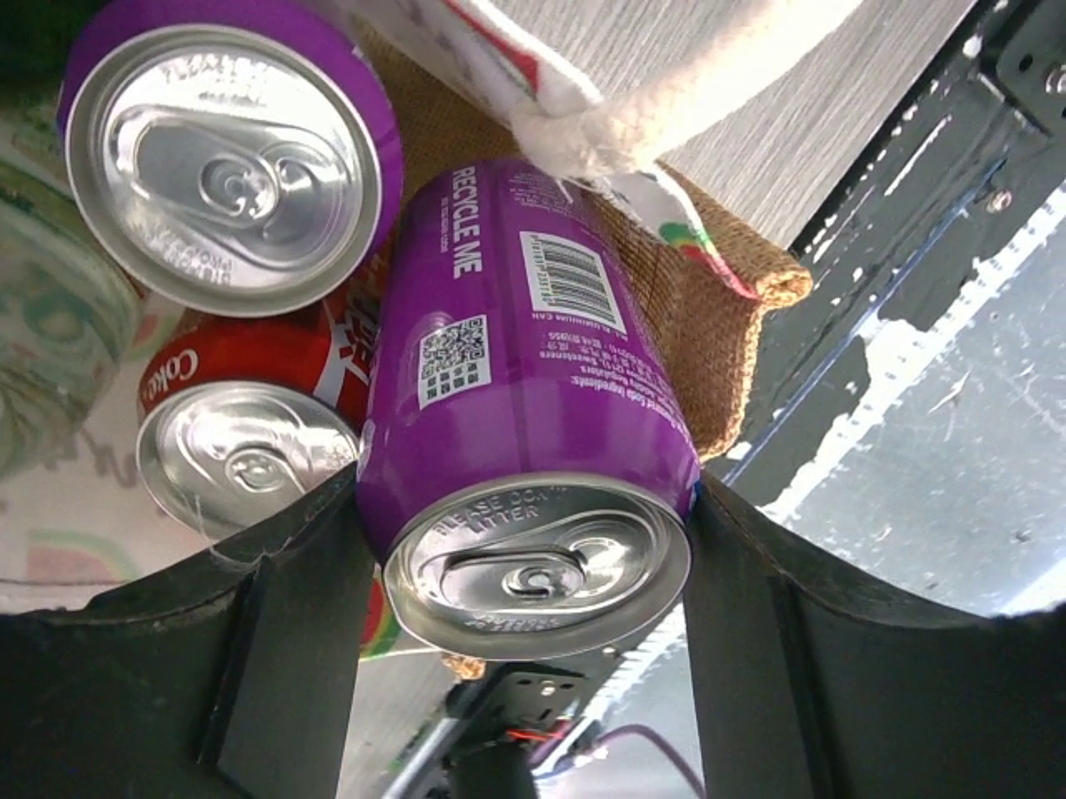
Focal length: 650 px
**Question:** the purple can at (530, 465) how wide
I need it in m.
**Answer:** Approx. 0.060 m

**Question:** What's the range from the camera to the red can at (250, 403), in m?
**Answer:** Approx. 0.151 m

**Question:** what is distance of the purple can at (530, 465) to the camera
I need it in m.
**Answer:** Approx. 0.105 m

